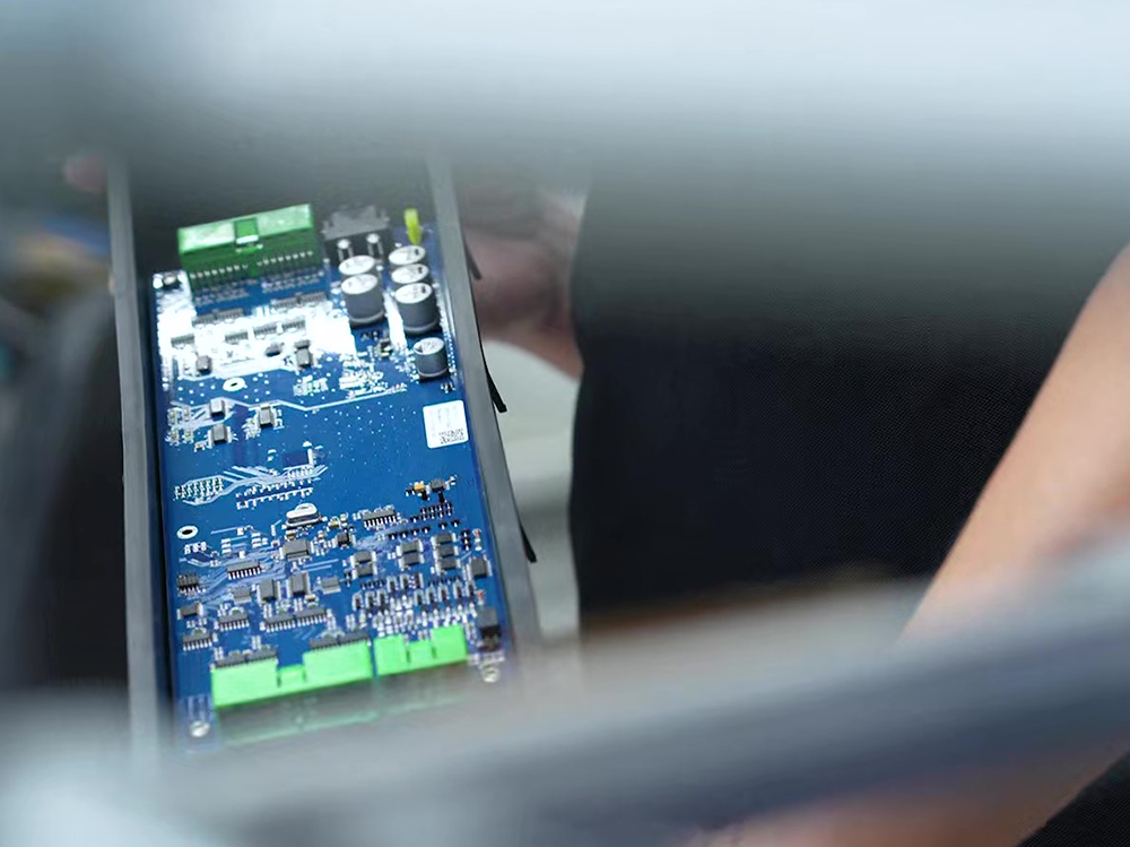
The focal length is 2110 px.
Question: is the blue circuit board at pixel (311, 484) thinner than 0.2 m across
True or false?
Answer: True.

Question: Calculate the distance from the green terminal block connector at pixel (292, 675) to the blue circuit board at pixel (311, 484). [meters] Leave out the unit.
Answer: 0.071

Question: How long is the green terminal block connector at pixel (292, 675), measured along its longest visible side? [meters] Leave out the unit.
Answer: 0.045

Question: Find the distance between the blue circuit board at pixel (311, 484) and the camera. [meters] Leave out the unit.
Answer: 0.632

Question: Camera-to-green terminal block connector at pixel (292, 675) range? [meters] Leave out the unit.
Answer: 0.583

